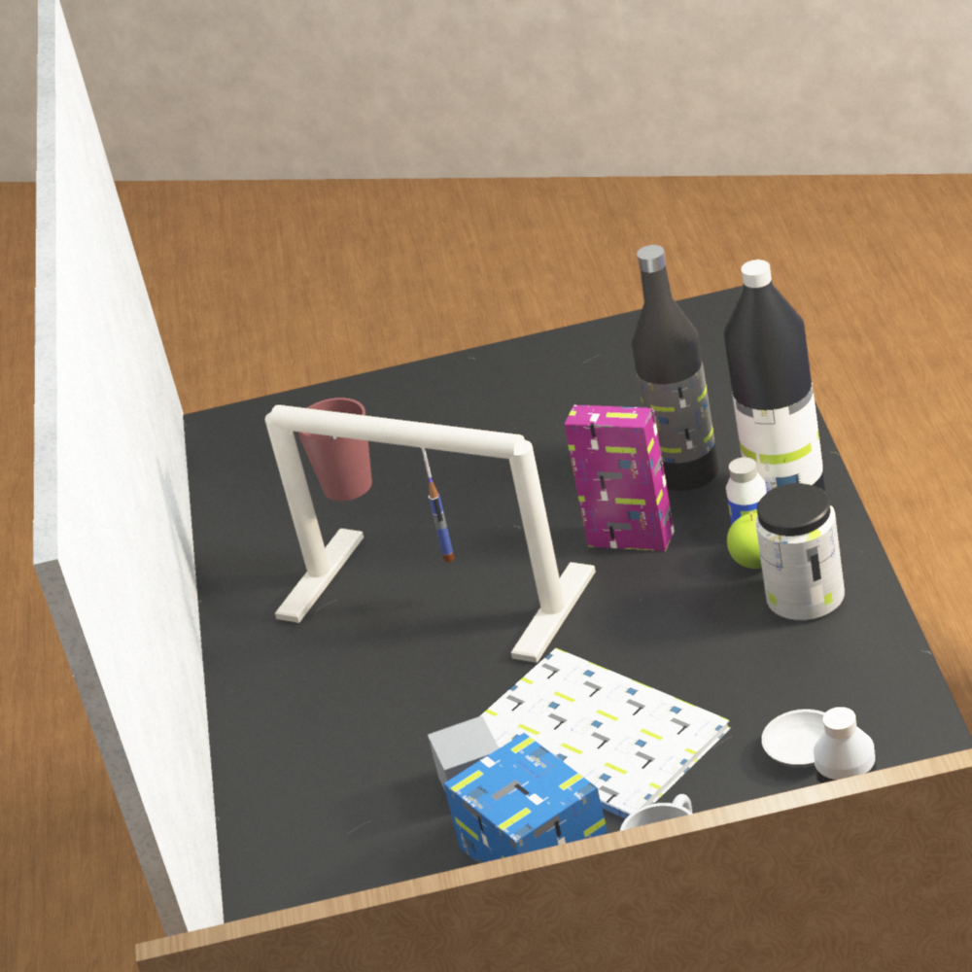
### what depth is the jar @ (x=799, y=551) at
8.7 feet

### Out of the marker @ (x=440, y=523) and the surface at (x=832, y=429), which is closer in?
the marker @ (x=440, y=523)

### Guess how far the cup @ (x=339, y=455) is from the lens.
9.2 feet

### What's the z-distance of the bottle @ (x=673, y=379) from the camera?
9.4 feet

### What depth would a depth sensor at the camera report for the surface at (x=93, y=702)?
6.9 feet

